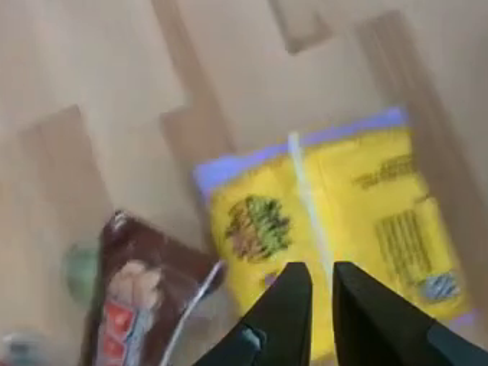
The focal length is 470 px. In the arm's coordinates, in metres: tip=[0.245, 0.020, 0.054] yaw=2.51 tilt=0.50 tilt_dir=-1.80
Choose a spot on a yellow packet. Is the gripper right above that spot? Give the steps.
Yellow packet: at (331, 225)
Going straight down, the gripper lands at: (351, 276)
Error right in the picture ≈ -0.005 m
Error up in the picture ≈ 0.017 m
Picture right, in the arm's axes = (cos(yaw), sin(yaw)) = (cos(2.51), sin(2.51)) = (-0.807, 0.590)
Picture up, in the arm's axes = (-sin(yaw), cos(yaw)) = (-0.590, -0.807)
Move = error right · picture right + error up · picture up = -0.005 · (-0.807, 0.590) + 0.017 · (-0.590, -0.807) = (-0.006, -0.017) m
Target = tip + move = (0.245, 0.020) + (-0.006, -0.017) = (0.239, 0.003) m
Length of the move = √((-0.006)² + (-0.017)²) = 0.018 m
Lined up (within 0.02 m)? 0.018 < 0.02, so yes
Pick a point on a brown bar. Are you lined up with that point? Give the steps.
Brown bar: at (137, 317)
Going straight down, the gripper lands at: (351, 276)
Error right in the picture ≈ -0.061 m
Error up in the picture ≈ -0.011 m
Picture right, in the arm's axes = (cos(yaw), sin(yaw)) = (cos(2.51), sin(2.51)) = (-0.807, 0.590)
Picture up, in the arm's axes = (-sin(yaw), cos(yaw)) = (-0.590, -0.807)
Move = error right · picture right + error up · picture up = -0.061 · (-0.807, 0.590) + (-0.011) · (-0.590, -0.807) = (0.056, -0.027) m
Target = tip + move = (0.245, 0.020) + (0.056, -0.027) = (0.301, -0.007) m
Length of the move = √(0.056² + (-0.027)²) = 0.062 m
Lined up (within 0.02 m)? 0.062 ≥ 0.02, so no
